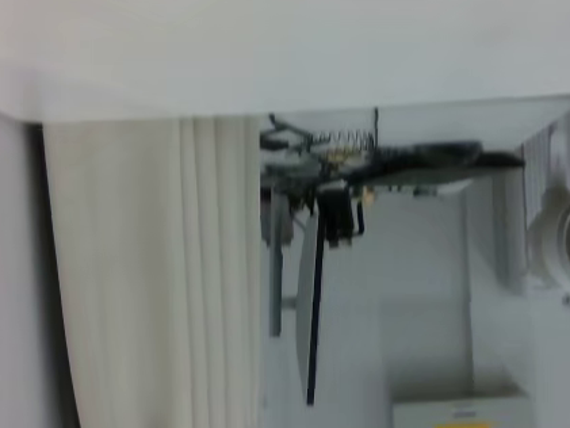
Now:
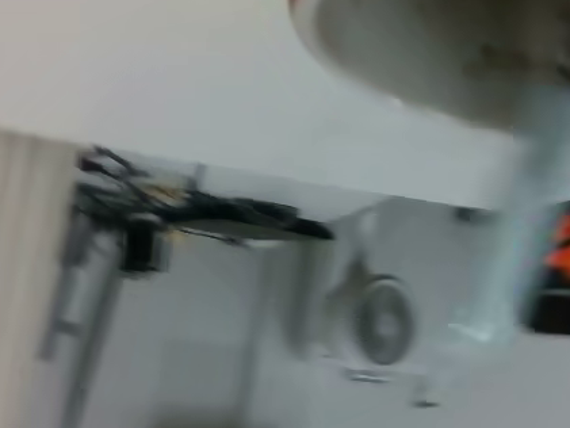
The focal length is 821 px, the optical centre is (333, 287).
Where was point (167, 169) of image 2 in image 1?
[343, 130]
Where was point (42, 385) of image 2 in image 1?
[276, 363]
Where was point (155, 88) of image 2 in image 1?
[308, 34]
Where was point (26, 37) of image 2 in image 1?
[183, 13]
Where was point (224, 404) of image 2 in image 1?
[447, 353]
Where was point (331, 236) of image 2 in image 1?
[519, 162]
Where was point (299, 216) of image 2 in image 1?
[482, 149]
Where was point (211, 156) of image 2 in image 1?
[378, 95]
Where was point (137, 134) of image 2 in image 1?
[304, 90]
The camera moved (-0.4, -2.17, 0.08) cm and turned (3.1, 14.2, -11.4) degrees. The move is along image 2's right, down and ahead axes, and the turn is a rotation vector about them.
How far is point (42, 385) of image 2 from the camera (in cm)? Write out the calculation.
In image 1: (276, 363)
Lens distortion: small
Corrected for the turn = (276, 363) rotated by (-3.1, -14.2, 11.4) degrees = (44, 379)
Parallax in y = 379 - 385 = -6 px, too small to triangulate
Estimated depth ≈ 320.4 cm
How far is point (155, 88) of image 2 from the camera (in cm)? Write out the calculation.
In image 1: (308, 34)
Lens distortion: small
Corrected for the turn = (308, 34) rotated by (-3.1, -14.2, 11.4) degrees = (150, 54)
Parallax in y = 54 - 88 = -34 px
Pixels from centre = 54 - 287 = -233 px
Depth = (focal length · move down - pixels from centre · move ahead) / parallax = (821 · (-2.17) - (-233) · 0.08) / (-34) = (-1781.57 - (-18.64)) / (-34) = -1762.93 / (-34) = 51.9 cm
